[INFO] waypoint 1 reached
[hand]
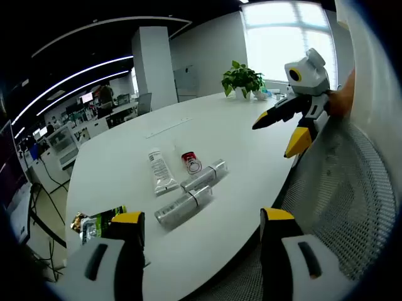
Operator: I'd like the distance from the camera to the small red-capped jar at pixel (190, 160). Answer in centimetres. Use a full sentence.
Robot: The image puts the small red-capped jar at pixel (190, 160) at a depth of 34.3 centimeters.
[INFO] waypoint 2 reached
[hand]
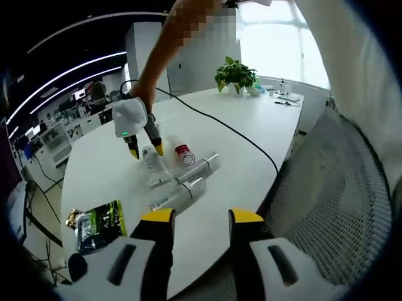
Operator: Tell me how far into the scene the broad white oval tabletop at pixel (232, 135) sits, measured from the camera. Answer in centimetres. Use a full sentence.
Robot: Relative to the camera, the broad white oval tabletop at pixel (232, 135) sits at a depth of 46.8 centimeters.
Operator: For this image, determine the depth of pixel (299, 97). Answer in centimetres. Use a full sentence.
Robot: Pixel (299, 97) has a depth from the camera of 119.7 centimeters.
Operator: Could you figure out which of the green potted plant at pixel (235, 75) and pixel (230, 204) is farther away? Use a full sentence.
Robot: Out of the green potted plant at pixel (235, 75) and pixel (230, 204), the one further from the camera is the green potted plant at pixel (235, 75).
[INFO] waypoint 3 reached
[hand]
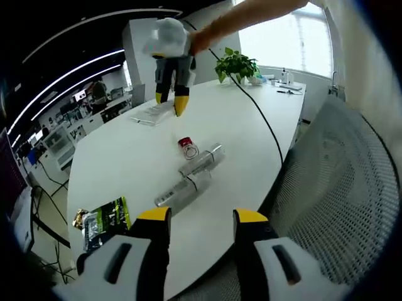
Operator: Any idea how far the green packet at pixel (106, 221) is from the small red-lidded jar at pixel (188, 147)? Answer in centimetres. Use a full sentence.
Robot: The distance separating the green packet at pixel (106, 221) and the small red-lidded jar at pixel (188, 147) is roughly 27.2 centimeters.
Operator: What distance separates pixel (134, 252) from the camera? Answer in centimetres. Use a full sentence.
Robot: The image puts pixel (134, 252) at a depth of 4.5 centimeters.
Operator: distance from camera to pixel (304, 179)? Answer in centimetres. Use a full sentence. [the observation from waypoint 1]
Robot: The distance between the lens and pixel (304, 179) is 21.3 centimeters.
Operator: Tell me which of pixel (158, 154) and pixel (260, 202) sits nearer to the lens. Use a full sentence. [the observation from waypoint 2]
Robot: Looking at pixel (158, 154) and pixel (260, 202), what sits nearer the lens is pixel (260, 202).
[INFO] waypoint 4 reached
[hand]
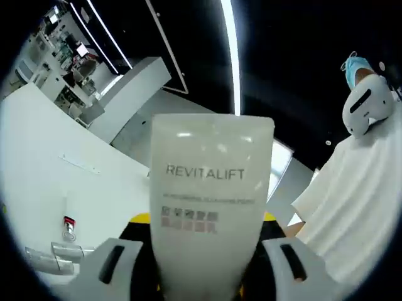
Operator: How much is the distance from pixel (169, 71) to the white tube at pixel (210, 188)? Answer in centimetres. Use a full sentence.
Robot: The distance separating pixel (169, 71) and the white tube at pixel (210, 188) is roughly 372.3 centimeters.
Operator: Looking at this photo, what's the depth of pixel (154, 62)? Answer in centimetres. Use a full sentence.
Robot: The camera is separated from pixel (154, 62) by 235.9 centimeters.
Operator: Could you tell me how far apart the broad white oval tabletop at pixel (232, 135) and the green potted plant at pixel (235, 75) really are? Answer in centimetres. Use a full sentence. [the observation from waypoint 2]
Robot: The vector from the broad white oval tabletop at pixel (232, 135) to the green potted plant at pixel (235, 75) has a length of 75.3 centimeters.
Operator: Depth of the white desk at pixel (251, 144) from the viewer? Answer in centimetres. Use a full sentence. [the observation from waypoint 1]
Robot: The image puts the white desk at pixel (251, 144) at a depth of 43.1 centimeters.
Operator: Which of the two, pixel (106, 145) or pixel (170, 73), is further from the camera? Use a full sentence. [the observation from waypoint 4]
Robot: As for pixel (106, 145) and pixel (170, 73), the farther away is pixel (170, 73).
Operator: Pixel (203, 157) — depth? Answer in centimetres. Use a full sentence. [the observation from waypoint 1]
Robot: The image puts pixel (203, 157) at a depth of 40.0 centimeters.
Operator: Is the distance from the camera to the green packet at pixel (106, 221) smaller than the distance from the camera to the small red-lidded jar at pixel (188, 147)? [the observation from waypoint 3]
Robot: yes
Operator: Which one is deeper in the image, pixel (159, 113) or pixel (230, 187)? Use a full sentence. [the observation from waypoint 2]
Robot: Of pixel (230, 187) and pixel (159, 113), the one sitting further away is pixel (159, 113).
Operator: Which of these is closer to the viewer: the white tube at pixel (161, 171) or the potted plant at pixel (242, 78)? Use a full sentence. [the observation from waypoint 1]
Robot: Of the white tube at pixel (161, 171) and the potted plant at pixel (242, 78), the lower depth value goes to the white tube.
